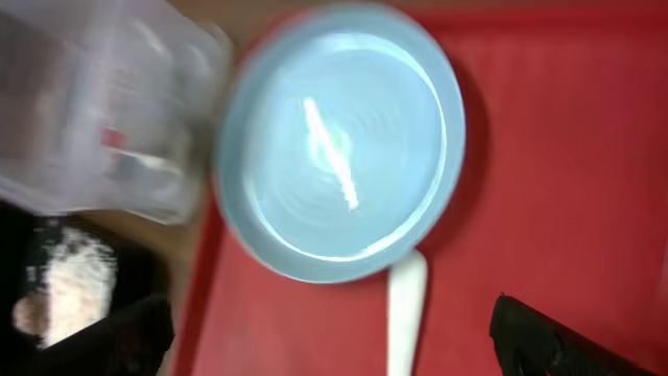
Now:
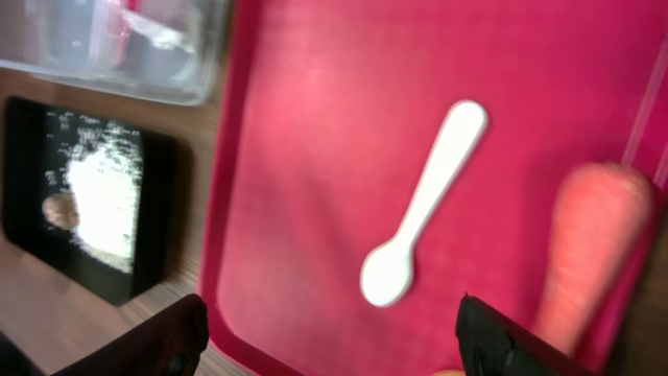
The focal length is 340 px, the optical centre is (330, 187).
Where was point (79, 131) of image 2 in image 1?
[66, 230]
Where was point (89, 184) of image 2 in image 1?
[65, 287]
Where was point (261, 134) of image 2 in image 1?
[238, 263]
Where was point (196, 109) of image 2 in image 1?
[178, 226]
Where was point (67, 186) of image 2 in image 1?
[44, 286]
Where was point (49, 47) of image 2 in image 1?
[52, 145]
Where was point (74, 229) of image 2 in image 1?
[43, 334]
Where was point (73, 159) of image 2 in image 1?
[55, 258]
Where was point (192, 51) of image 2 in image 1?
[176, 172]
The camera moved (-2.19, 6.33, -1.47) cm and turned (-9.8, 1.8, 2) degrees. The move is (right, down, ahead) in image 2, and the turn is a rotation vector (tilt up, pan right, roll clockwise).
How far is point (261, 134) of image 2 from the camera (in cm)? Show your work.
In image 1: (238, 263)
Lens distortion: small
Corrected for the turn = (238, 263) rotated by (9.8, -1.8, -2) degrees = (230, 207)
Shift in y = 207 - 134 = 73 px
Pixels from centre = 207 - 187 = 20 px
Depth = (focal length * move down - pixels from centre * move ahead) / shift = (340 * 6.33 - 20 * (-1.47)) / 73 = (2152.2 - (-29.4)) / 73 = 2181.6 / 73 = 29.9 cm
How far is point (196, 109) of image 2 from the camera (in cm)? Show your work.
In image 1: (178, 226)
Lens distortion: small
Corrected for the turn = (178, 226) rotated by (9.8, -1.8, -2) degrees = (166, 173)
Shift in y = 173 - 109 = 64 px
Pixels from centre = 173 - 187 = -14 px
Depth = (focal length * move down - pixels from centre * move ahead) / shift = (340 * 6.33 - (-14) * (-1.47)) / 64 = (2152.2 - 20.58) / 64 = 2131.62 / 64 = 33.3 cm
